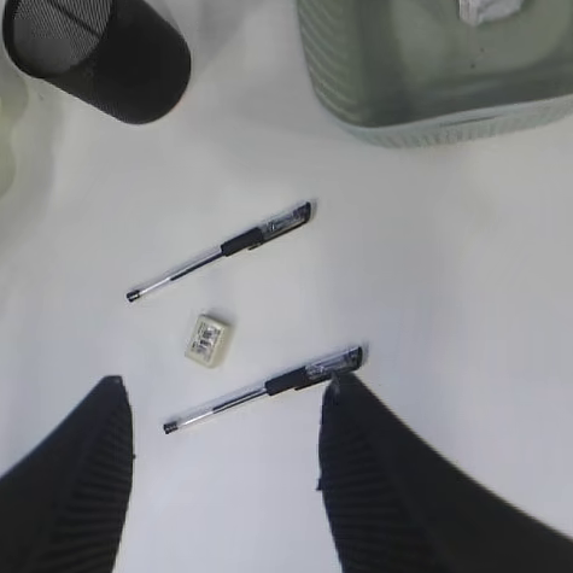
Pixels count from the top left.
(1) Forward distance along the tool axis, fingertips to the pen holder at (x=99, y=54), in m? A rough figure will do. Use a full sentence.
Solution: Along where the gripper points, the separation between its tips and the pen holder at (x=99, y=54) is 0.27 m.
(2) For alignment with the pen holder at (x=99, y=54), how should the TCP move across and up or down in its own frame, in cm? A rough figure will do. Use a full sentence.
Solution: The in-plane displacement from the gripper axis to the pen holder at (x=99, y=54) amounts to 7 cm left and 4 cm up.
